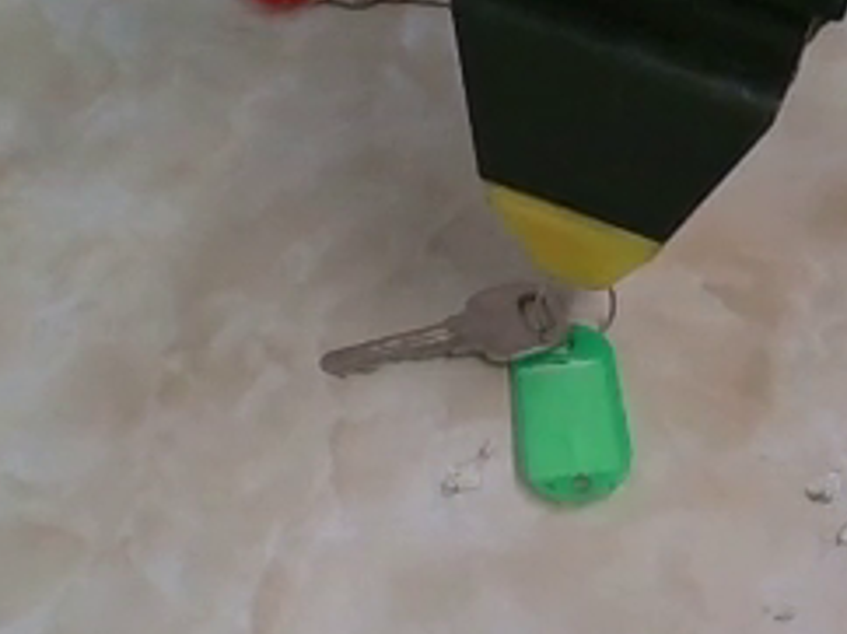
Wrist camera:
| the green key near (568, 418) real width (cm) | 2.3 |
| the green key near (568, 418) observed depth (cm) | 28.4 |
